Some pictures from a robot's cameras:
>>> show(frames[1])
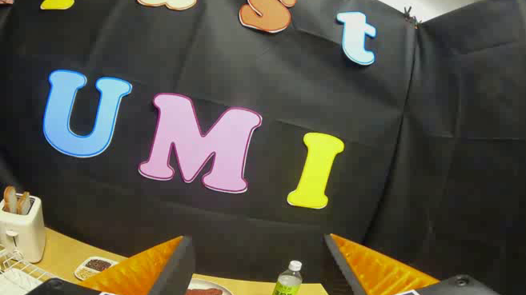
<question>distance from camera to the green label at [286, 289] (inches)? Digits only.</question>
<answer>22</answer>
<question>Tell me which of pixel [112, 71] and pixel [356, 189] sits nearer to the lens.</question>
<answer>pixel [112, 71]</answer>
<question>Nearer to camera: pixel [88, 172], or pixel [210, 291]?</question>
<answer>pixel [210, 291]</answer>
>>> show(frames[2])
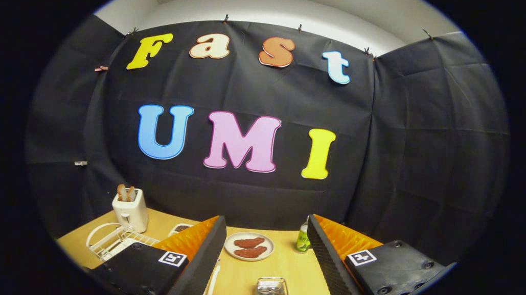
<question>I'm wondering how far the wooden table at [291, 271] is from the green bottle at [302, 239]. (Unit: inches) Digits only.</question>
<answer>6</answer>
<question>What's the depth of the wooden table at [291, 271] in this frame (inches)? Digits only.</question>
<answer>17</answer>
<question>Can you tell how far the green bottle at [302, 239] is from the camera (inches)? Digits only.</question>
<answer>21</answer>
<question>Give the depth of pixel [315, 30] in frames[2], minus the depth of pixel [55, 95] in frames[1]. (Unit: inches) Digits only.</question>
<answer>8</answer>
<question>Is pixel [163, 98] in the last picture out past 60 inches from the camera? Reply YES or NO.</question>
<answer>NO</answer>
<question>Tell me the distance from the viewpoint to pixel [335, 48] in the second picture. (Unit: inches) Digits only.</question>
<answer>34</answer>
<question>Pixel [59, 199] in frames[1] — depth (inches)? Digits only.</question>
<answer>28</answer>
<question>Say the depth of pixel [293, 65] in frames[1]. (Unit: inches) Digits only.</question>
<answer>35</answer>
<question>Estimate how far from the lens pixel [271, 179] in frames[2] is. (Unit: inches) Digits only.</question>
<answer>33</answer>
